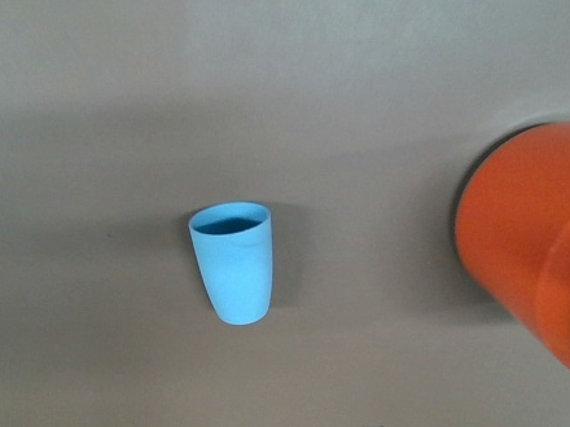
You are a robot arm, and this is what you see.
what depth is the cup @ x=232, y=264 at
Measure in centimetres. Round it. 46 centimetres
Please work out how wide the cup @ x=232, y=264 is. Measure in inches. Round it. 3 inches
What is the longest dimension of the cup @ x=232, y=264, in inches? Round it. 5 inches
